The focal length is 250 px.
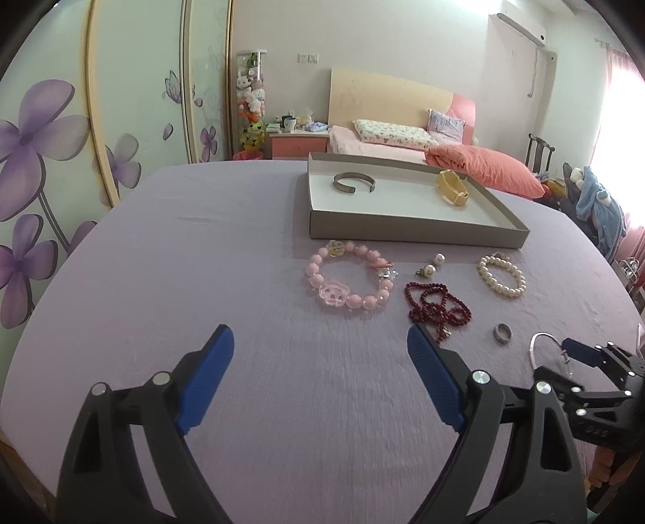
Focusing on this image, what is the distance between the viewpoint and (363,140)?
1.666 m

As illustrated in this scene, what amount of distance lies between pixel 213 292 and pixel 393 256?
7.21 inches

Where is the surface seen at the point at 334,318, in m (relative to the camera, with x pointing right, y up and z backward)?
(0.010, -0.044, -0.194)

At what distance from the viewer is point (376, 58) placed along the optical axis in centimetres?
158.1

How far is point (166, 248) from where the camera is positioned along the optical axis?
243 mm

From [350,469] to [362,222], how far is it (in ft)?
0.727

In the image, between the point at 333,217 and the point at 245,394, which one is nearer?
the point at 245,394

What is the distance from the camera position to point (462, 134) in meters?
1.895

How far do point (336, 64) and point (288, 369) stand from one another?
7.591 feet

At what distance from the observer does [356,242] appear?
270 mm

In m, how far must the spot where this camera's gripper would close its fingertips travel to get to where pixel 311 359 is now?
0.049

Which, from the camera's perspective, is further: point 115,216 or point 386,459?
point 115,216

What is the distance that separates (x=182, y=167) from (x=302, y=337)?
458 mm

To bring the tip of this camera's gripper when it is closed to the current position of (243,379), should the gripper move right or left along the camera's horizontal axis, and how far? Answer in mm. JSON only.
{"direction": "left", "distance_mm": 53}

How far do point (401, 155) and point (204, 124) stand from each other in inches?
53.97

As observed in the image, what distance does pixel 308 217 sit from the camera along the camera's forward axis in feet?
0.994

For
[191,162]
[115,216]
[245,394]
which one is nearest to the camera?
[245,394]

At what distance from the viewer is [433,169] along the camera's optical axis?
16.59 inches

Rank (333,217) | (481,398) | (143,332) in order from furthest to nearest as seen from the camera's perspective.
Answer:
(333,217) → (143,332) → (481,398)

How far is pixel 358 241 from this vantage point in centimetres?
27.1

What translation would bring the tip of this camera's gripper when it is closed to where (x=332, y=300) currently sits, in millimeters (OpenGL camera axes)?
(10, 3, -77)

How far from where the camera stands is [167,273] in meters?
0.216

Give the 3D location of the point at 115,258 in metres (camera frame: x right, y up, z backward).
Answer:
(-0.251, 0.006, -0.225)

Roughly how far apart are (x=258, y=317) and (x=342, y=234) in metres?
0.128

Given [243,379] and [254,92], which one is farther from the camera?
[254,92]

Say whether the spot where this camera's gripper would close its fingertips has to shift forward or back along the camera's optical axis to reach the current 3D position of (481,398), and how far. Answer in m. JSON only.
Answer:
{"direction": "back", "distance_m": 0.074}

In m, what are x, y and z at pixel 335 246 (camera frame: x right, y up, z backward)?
(0.014, 0.017, -0.256)
